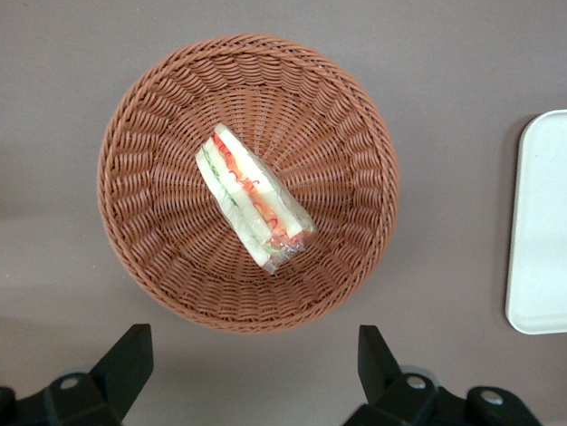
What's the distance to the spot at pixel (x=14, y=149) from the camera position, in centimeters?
38.0cm
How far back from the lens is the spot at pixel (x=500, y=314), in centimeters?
43.2cm
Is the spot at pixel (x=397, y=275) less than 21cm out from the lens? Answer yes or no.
no
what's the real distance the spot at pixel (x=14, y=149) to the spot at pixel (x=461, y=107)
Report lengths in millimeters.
486mm
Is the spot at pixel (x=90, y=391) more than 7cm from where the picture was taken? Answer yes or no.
yes
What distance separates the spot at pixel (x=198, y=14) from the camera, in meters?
0.356m
